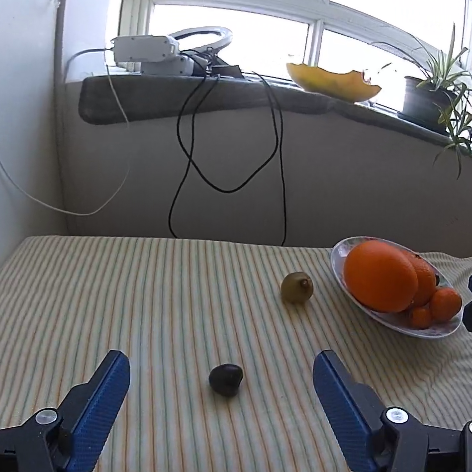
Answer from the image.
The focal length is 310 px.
Operator: With image x growing to the right, if the target is the kiwi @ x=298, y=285 and the gripper is at the potted plant, is the error (target x minus gripper x) positive or negative?
Robot: negative
Operator: Suppose a light puff of air blows the potted plant slightly toward the camera's right. Do the potted plant and the kiwi end up closer together or further apart?
Robot: further apart
Operator: Rotating the picture 90 degrees counterclockwise, which would sit farther left, the potted plant or the kiwi?
Robot: the potted plant
Operator: A robot must accept the correct claim about distance to the camera. Which does it accept: the potted plant is nearer or the kiwi is nearer?
Robot: the kiwi is nearer
